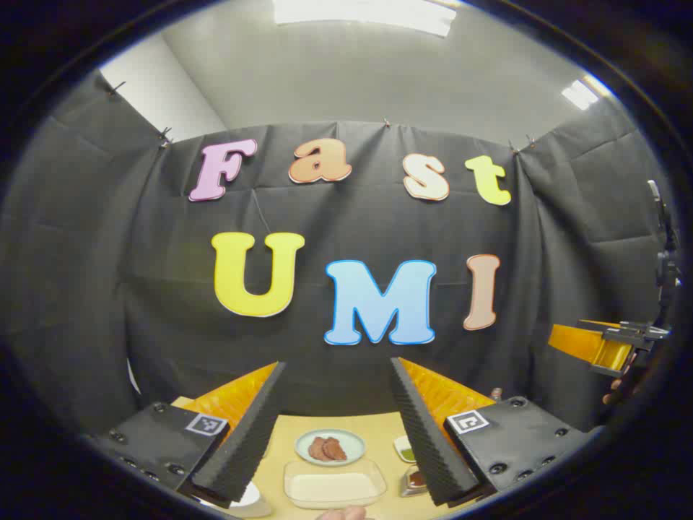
1. Please tell me whether pixel (190, 383) or pixel (238, 100) is farther from the camera.
pixel (238, 100)
2. Which of these is closer to the viewer: pixel (289, 103) or pixel (241, 211)?
pixel (241, 211)
3. Work out how far the table at (378, 427) is from the camera's viewpoint. (in cm) Digits only.
51.4
4. What's the camera depth reading for pixel (339, 166) (cm)? Digits only.
59.2
5. what is distance of pixel (339, 124) to the camera
(in cm) Digits only.
60.7
6. How far away from the viewer does pixel (270, 149) sit (cm)? Digits only.
57.9
7. how far apart the table at (378, 427) and pixel (270, 149)
(in cm) Digits only.
99.2
